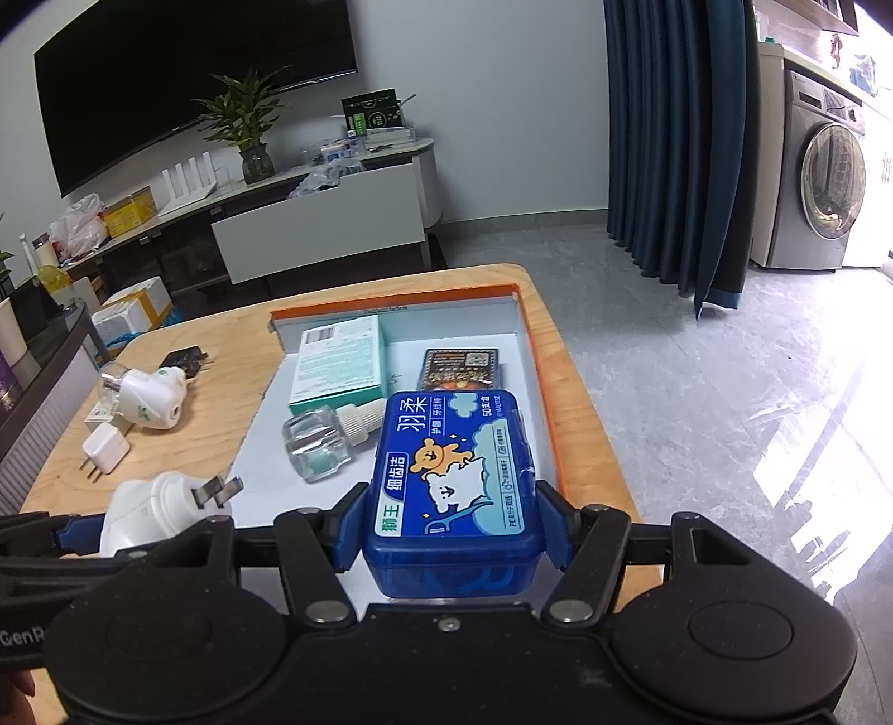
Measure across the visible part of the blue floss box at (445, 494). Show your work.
True size ≈ 5.0 cm
Endpoints: (369, 496), (534, 492)
Size in the image = √((534 - 369)² + (496 - 492)²) = 165 px
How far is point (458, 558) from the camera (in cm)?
10.7
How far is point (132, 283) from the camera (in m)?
1.13
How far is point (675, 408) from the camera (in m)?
0.77
